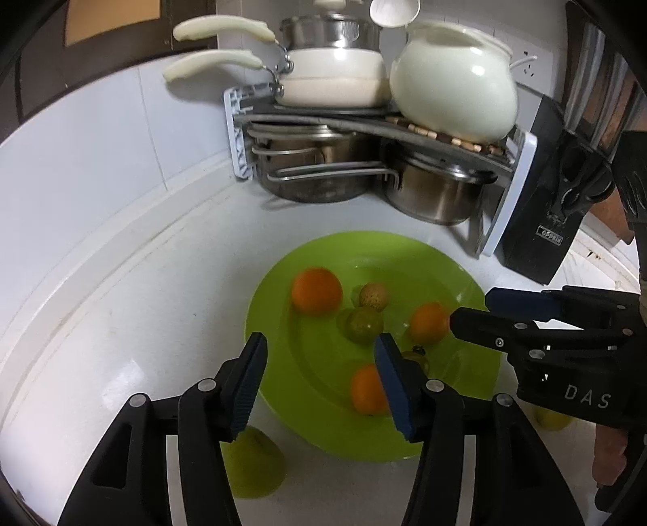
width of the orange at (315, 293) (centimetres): 4.1
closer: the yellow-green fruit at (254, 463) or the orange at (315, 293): yellow-green fruit
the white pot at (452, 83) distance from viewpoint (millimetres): 152
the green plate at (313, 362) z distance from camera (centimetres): 18.0
